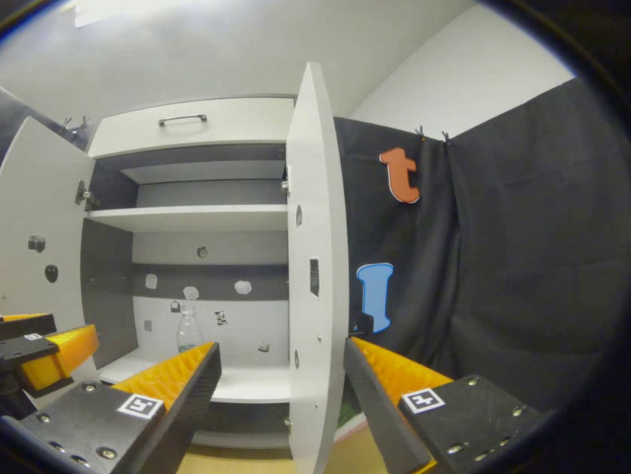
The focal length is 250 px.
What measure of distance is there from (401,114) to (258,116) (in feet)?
5.09

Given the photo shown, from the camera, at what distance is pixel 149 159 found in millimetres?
437

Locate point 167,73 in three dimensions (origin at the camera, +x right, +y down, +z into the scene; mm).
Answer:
(-1091, -1516, 1232)

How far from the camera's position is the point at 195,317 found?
61.8cm

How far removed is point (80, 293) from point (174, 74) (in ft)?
6.49

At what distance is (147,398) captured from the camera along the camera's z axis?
58 millimetres

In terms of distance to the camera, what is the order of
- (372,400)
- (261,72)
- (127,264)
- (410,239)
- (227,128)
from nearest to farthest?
1. (372,400)
2. (227,128)
3. (127,264)
4. (410,239)
5. (261,72)

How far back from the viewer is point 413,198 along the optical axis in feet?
3.09

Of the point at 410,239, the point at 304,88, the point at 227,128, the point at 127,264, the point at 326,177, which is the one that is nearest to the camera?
the point at 326,177

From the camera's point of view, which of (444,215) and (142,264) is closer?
(142,264)

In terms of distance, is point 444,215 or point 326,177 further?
point 444,215

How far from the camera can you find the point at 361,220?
0.87 metres

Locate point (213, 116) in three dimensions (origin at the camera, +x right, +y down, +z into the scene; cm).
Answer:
(-21.3, -30.6, 43.4)

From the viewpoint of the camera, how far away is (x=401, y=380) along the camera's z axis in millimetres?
94

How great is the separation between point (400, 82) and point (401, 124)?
0.47 meters

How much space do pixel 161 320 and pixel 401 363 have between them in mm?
746

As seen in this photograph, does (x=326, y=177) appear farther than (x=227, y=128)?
No

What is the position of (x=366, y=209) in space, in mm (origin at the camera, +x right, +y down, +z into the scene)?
(192, -117, 881)

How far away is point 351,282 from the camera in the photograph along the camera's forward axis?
843 mm

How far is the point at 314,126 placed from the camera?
0.24 meters

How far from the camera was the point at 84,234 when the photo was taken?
363mm

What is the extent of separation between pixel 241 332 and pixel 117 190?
0.61m

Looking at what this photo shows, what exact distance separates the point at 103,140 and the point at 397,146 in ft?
3.51
